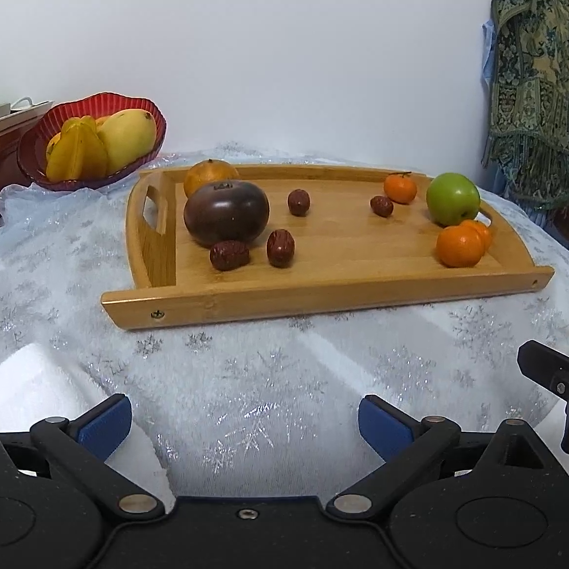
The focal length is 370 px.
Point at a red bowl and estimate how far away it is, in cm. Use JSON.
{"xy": [100, 105], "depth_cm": 48.8}
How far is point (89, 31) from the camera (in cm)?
49.3
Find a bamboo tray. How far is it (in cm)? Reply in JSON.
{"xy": [353, 260], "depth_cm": 27.4}
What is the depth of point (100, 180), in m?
0.402
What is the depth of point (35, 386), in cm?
14.2
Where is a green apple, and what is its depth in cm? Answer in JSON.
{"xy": [452, 195], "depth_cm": 31.1}
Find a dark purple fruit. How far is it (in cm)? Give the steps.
Position in the image: (223, 211)
Edge pixels: (183, 216), (269, 208)
Size in the image = √((269 - 183)² + (216 - 208)²) = 86 px
Actual size ≈ 6.4 cm
Depth = focal length × actual size / size in the image = 370 × 6.4 / 86 = 27.5 cm
